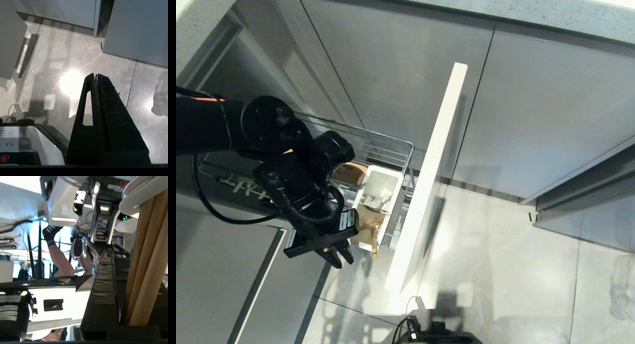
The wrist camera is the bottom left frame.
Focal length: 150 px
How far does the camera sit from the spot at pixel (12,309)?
37.7 centimetres

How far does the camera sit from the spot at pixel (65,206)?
69.1 centimetres

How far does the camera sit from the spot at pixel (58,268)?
140.7 centimetres

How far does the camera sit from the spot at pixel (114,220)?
73.3 centimetres

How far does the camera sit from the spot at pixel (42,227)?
143.5 centimetres

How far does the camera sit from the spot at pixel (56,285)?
40.4 centimetres

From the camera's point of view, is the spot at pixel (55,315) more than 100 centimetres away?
no

